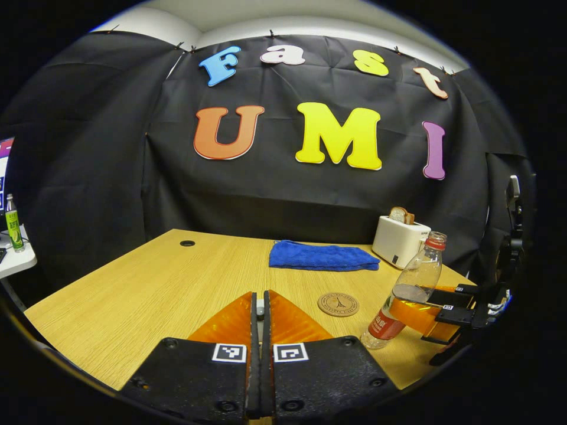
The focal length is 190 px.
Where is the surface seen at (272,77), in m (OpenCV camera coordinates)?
(-0.025, -0.716, 0.662)

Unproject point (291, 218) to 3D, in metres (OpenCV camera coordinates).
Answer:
(0.030, 0.023, 0.696)

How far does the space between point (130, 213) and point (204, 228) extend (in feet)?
1.211

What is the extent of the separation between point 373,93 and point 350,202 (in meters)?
0.585

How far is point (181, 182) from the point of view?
0.701 meters

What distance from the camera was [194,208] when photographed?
72.1cm

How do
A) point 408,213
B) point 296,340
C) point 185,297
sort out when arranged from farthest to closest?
point 408,213 → point 185,297 → point 296,340

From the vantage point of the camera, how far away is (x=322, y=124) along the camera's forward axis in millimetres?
647

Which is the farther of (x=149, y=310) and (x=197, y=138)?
(x=197, y=138)

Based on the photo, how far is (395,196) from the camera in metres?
0.642

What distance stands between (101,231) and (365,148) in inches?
44.25

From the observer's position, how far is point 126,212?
24.32 inches

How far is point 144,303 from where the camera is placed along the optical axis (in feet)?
0.779

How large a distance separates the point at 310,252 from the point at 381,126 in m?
0.624

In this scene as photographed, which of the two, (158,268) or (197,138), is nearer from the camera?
(158,268)

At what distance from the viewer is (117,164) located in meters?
0.542

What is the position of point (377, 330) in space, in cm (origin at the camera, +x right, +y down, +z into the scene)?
(13.7, 18.0, 18.7)

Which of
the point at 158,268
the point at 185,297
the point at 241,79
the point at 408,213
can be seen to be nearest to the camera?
the point at 185,297

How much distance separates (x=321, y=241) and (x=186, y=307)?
0.551 m

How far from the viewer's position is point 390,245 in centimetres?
53.8

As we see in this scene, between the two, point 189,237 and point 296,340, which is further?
point 189,237

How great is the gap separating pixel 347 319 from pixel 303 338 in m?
0.277

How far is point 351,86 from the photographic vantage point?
2.024 ft
